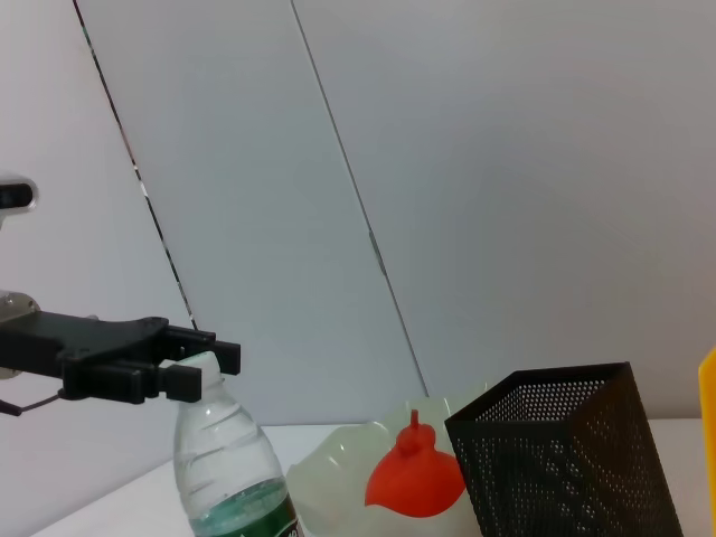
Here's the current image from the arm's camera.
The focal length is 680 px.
> For the spot at pixel 35,142 and the spot at pixel 609,126, whose distance to the camera is larger?
The spot at pixel 35,142.
> What's the distance to the spot at pixel 258,81 from the camera position, in inches? Say it as you would aloud.
Thirty inches.
> Checking: how far is the spot at pixel 95,425 from my camera right now, in inches? Say it as you would aloud.
Thirty-six inches.
> How much depth separates the spot at pixel 586,394 from the spot at pixel 15,112, in inches? Say it as you would aloud.
Twenty-one inches.
> What's the depth to the spot at pixel 49,68, in inches? Say it as you would aloud.
Thirty-seven inches.
